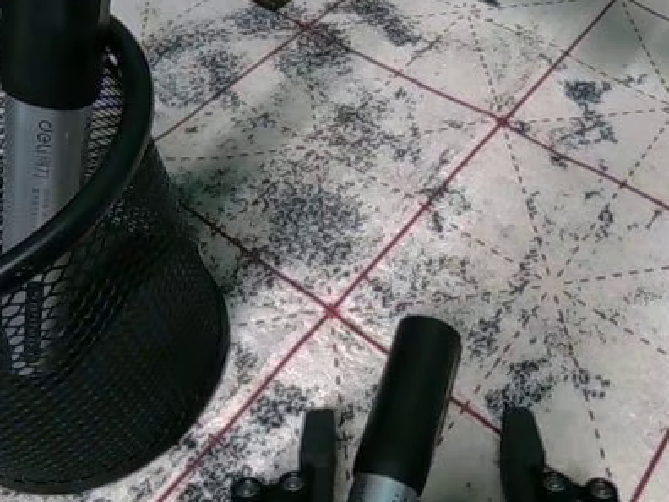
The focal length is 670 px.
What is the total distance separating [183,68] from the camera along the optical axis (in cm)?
26.9

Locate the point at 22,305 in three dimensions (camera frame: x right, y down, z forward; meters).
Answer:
(-0.053, 0.009, 0.118)

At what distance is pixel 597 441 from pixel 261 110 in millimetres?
163

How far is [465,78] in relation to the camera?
255 mm

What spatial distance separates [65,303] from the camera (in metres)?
0.125

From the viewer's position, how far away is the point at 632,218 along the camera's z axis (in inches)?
8.43

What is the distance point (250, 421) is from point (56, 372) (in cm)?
6.4

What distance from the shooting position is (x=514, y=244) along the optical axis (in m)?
0.212

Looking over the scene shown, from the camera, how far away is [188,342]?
0.173 m

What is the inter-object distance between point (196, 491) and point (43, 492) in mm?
39

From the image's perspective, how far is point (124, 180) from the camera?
0.117 m

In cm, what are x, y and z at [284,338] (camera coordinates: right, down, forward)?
(-1.4, 2.6, 20.0)

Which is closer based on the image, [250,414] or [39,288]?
[39,288]

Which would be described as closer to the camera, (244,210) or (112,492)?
(112,492)

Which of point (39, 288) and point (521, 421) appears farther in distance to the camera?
point (521, 421)

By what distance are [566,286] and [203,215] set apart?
12.0 cm

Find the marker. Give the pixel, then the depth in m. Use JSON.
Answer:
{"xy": [401, 403], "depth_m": 0.170}

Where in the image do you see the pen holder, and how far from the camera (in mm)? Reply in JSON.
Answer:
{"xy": [107, 360], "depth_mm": 145}

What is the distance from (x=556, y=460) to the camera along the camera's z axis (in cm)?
17.5
